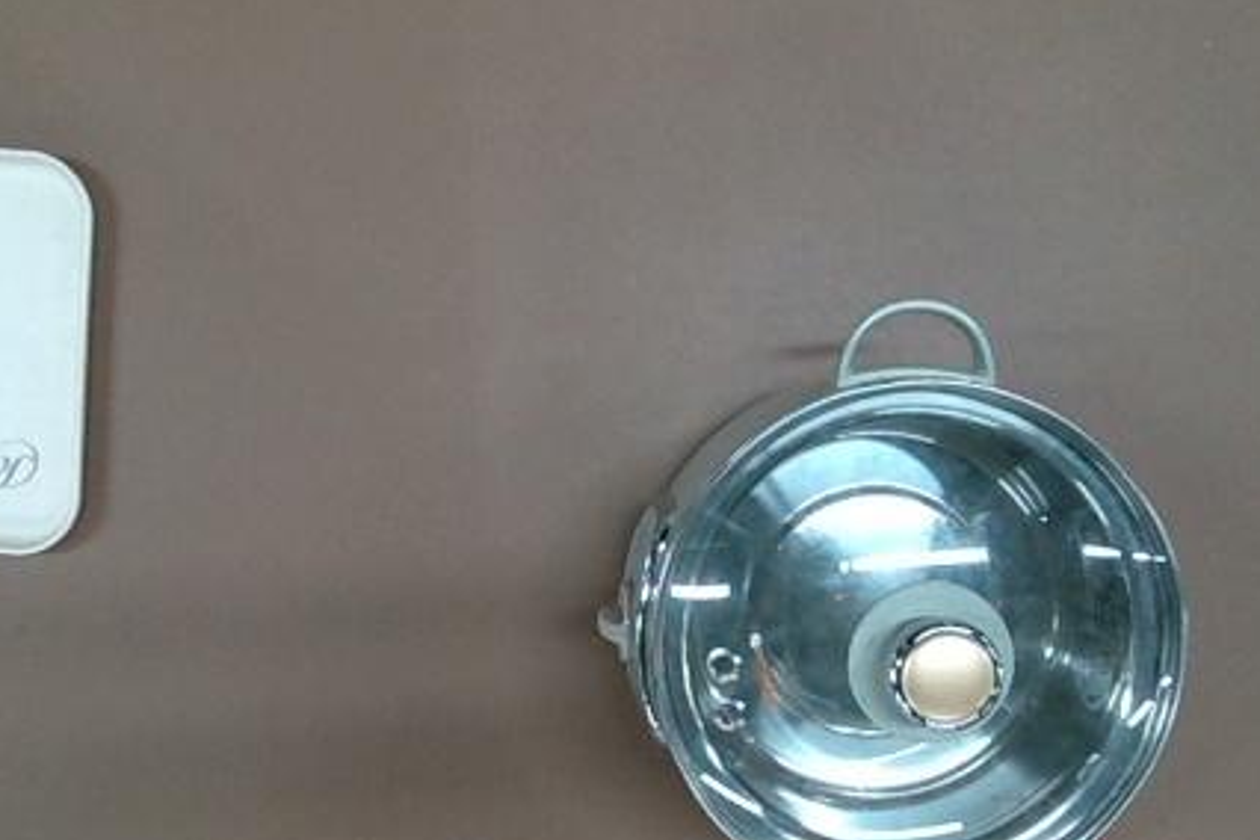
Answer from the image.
Prompt: If this picture were projected onto a screen, which side would the pot @ (894, 622) be on for the audience in front: left or right?
(A) right
(B) left
Response: (A)

Prompt: Someone sees this photo directly on a screen. Which half, right or left, should they look at to find the part of the pot @ (894, 622)?
(A) left
(B) right
Response: (B)

